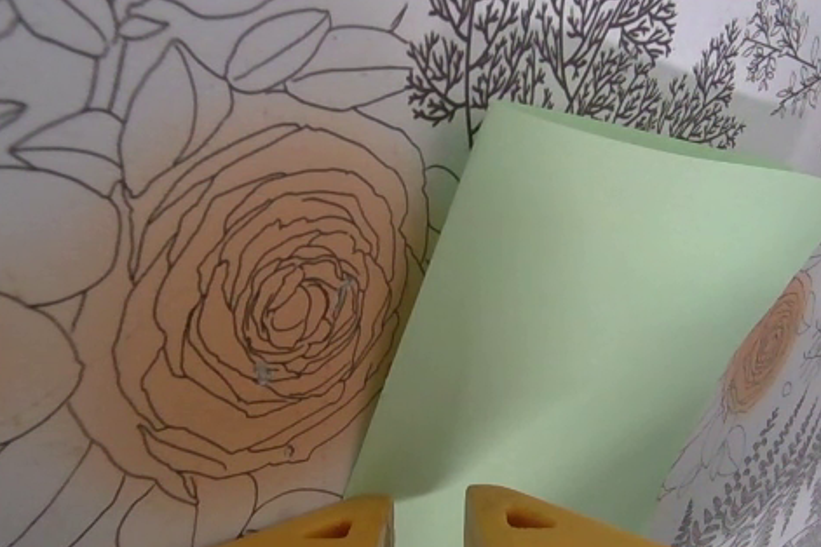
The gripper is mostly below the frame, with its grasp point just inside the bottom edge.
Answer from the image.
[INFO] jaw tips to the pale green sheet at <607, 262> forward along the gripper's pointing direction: 2.2 cm
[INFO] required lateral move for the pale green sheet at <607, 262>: Right
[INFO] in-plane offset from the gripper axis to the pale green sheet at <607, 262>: Right 2.6 cm and up 2.9 cm
